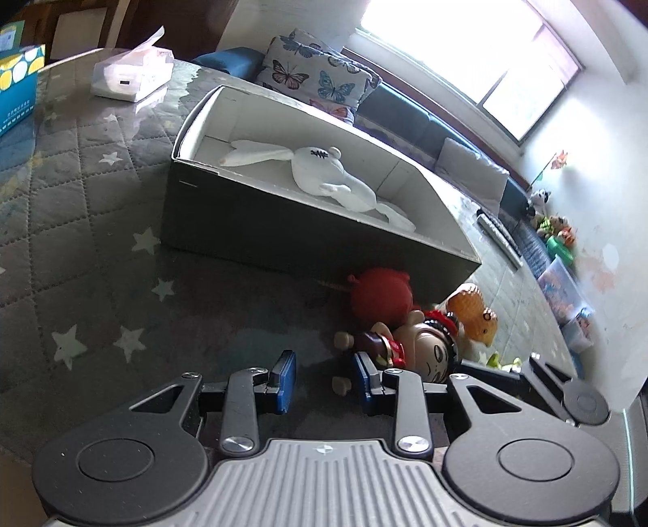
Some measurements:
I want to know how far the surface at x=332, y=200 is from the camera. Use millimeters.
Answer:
286
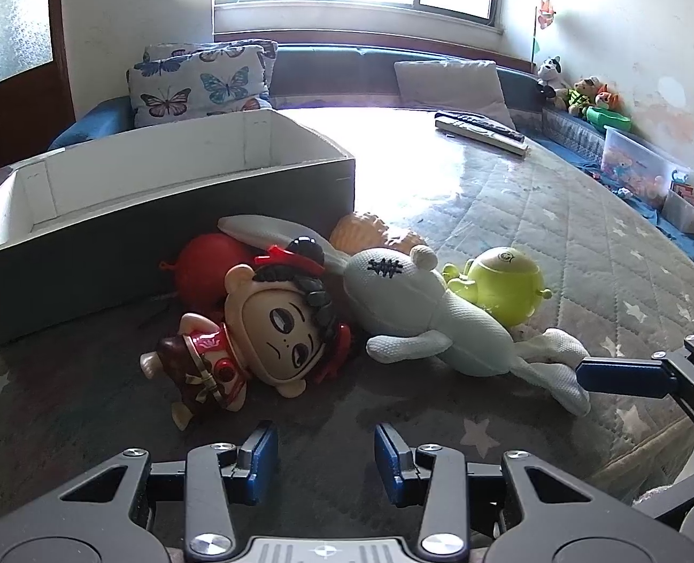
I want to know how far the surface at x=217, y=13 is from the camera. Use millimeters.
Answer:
1934
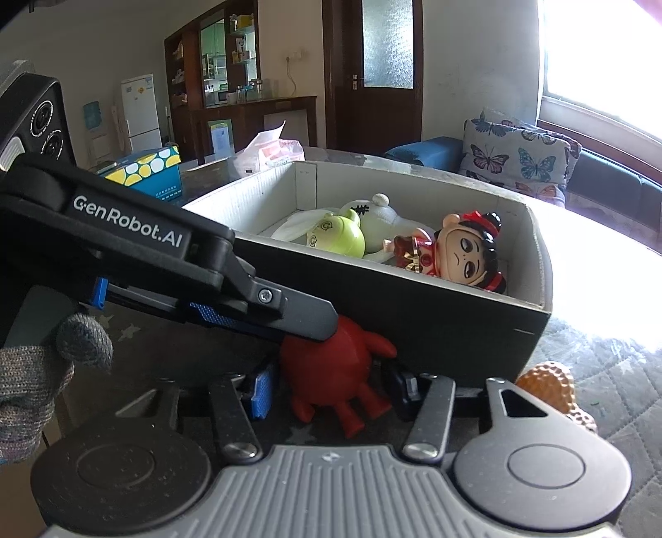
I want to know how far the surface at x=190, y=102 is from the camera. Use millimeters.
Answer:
3461
